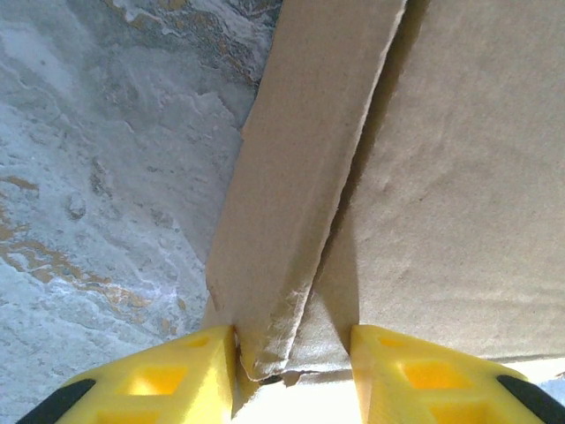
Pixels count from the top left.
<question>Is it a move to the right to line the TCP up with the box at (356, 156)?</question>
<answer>yes</answer>
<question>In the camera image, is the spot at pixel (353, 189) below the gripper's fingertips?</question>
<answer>no</answer>
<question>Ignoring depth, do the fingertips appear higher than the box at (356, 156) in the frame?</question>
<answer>no</answer>
